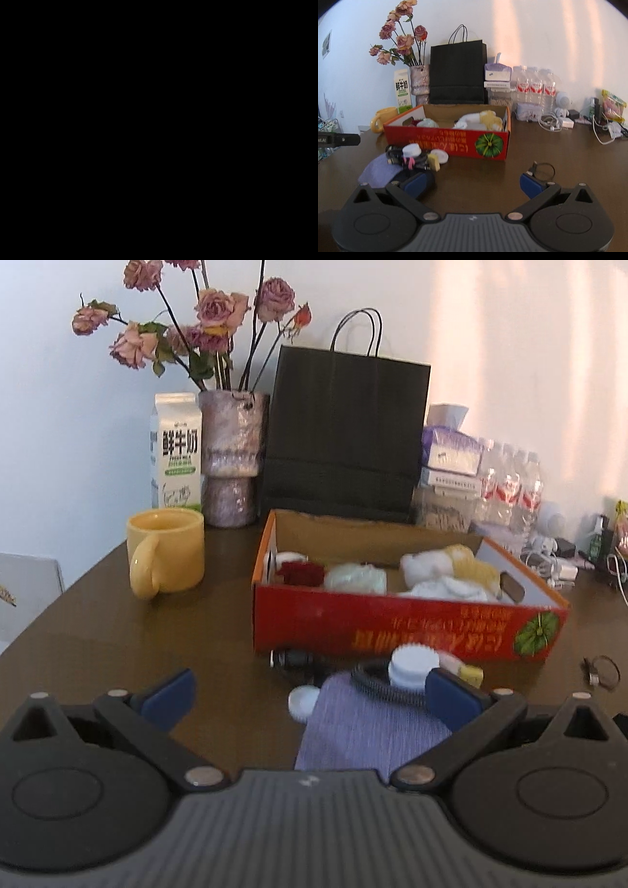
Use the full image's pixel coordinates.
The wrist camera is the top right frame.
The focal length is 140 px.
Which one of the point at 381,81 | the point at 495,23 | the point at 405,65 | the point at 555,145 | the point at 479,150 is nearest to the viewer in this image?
the point at 479,150

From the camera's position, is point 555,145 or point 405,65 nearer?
point 555,145

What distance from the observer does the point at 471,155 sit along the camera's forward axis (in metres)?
0.322

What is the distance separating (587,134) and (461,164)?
493 mm

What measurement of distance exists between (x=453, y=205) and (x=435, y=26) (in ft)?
2.698

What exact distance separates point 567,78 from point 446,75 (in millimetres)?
573

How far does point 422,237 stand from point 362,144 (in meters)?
0.518

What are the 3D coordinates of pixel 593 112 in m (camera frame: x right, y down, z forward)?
(0.599, -0.138, 0.520)

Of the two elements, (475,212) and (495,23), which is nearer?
(475,212)

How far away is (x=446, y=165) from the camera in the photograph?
30.4 centimetres

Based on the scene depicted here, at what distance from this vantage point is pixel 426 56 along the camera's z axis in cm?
66.9

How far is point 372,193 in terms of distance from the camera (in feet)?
0.209

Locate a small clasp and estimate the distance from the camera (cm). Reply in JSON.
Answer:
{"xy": [542, 170], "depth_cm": 27.7}

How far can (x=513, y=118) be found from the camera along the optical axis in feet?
1.896

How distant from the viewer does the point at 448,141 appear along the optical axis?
0.316 metres

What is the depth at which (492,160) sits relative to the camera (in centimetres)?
31.8

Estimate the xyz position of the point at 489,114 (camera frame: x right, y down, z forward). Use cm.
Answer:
(4.9, -7.9, 43.6)

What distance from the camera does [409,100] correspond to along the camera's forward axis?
2.117 feet

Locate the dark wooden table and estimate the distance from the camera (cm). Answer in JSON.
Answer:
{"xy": [559, 155], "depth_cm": 32.6}
